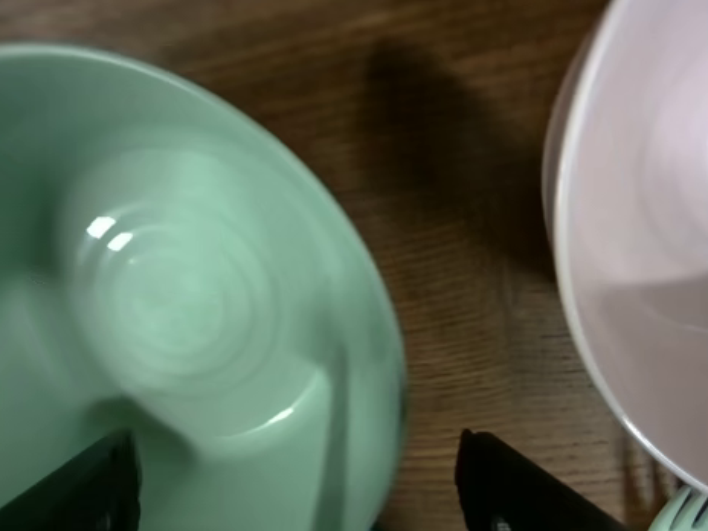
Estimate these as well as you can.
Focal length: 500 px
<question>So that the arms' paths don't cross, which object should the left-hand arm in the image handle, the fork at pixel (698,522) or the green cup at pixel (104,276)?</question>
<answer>the green cup</answer>
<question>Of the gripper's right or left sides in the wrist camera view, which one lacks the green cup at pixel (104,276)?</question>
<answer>right</answer>
